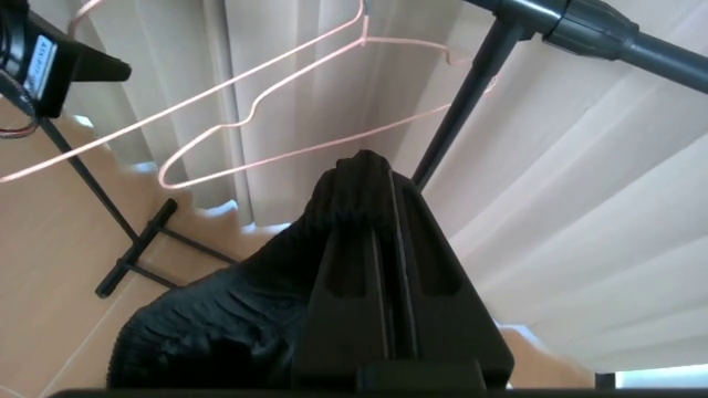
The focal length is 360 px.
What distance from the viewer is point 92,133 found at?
151.3cm

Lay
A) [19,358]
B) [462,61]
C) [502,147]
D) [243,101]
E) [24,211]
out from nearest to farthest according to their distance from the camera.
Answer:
[462,61] < [502,147] < [243,101] < [19,358] < [24,211]

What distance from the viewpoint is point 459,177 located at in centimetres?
83.0

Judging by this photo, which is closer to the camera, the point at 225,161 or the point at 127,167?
the point at 225,161

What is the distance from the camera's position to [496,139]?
0.697 metres

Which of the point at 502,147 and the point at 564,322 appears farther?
the point at 564,322

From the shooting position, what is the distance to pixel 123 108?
3.877 ft

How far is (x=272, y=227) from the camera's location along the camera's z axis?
1413 mm

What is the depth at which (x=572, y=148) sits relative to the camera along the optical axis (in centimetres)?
63.6

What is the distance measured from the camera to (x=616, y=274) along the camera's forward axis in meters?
0.855

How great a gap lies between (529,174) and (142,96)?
105.2 centimetres

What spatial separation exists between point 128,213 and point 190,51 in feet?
2.685

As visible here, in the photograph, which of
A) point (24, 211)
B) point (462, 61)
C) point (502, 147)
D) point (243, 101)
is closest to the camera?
point (462, 61)

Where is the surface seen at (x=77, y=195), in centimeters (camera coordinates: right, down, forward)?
(-104.6, -1.3, 136.7)

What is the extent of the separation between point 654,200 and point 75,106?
5.959 ft

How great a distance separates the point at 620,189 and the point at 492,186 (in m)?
0.224

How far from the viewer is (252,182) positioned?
1128 millimetres

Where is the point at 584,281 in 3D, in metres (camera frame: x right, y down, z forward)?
(0.601, 0.214, 0.928)

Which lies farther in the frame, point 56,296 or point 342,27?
point 56,296

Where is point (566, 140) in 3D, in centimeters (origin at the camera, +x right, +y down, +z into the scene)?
(37.5, -10.1, 62.8)

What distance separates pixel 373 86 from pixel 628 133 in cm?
44.7

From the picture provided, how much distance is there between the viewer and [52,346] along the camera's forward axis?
3.600 ft

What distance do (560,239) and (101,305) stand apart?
4.526ft
